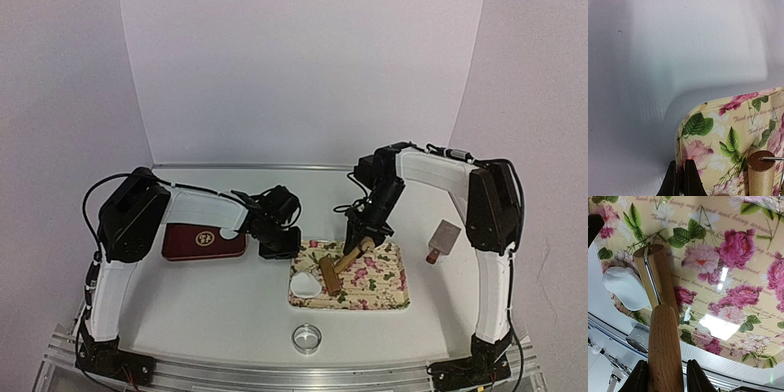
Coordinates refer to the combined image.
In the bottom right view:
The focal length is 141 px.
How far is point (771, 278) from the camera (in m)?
0.102
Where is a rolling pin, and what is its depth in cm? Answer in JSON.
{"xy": [659, 289], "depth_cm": 13.0}
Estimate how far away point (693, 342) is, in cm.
21.6
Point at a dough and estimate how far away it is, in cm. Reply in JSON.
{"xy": [626, 288], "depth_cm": 17.5}
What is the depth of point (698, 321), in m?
0.189
